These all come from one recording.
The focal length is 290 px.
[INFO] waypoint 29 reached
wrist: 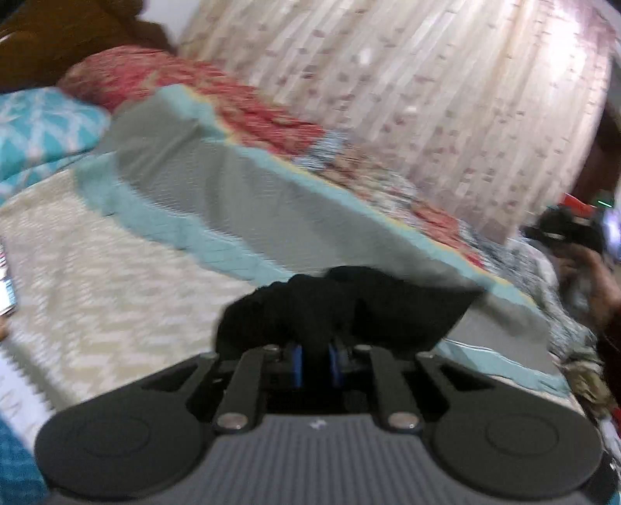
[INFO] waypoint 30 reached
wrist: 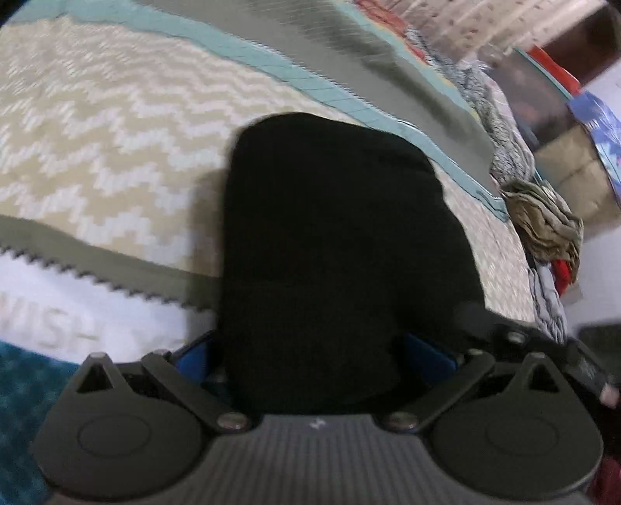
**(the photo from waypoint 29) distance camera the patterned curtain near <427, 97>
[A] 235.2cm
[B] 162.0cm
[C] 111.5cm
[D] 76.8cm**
[C]

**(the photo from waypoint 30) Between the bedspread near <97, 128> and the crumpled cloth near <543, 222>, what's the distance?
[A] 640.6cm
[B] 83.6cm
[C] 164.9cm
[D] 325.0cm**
[B]

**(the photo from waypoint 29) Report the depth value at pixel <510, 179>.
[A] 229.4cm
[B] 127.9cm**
[B]

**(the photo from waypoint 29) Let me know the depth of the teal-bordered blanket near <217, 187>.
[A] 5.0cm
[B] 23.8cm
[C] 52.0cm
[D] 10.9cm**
[C]

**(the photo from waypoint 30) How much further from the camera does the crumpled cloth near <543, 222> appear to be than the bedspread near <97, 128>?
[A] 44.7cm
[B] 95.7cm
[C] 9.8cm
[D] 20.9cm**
[A]

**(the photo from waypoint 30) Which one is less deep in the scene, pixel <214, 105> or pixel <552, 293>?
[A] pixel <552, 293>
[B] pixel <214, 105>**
[B]

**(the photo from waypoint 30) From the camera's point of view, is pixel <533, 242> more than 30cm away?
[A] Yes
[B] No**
[A]

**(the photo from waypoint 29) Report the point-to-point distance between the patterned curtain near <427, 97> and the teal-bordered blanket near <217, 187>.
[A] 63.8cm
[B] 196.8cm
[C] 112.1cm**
[C]

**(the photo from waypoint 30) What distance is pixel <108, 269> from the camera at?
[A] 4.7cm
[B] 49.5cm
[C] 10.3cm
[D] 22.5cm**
[C]

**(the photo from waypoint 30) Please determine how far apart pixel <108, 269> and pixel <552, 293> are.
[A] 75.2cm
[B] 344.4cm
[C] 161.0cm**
[A]

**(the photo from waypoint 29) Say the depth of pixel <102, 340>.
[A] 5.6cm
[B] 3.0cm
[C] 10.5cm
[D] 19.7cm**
[D]

